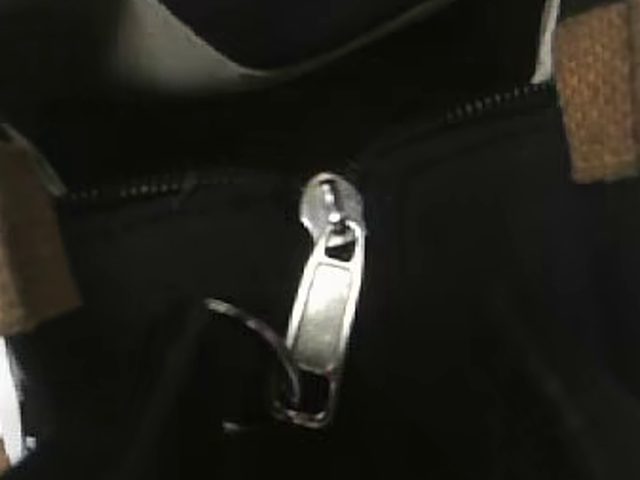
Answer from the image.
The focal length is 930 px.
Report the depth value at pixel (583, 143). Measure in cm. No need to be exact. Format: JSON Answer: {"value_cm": 14}
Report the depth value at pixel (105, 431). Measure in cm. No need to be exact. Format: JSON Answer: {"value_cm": 9}
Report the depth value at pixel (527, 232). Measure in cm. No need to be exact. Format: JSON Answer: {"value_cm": 14}
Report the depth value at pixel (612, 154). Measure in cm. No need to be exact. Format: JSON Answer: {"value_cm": 14}
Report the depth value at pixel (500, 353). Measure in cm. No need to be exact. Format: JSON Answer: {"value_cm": 11}
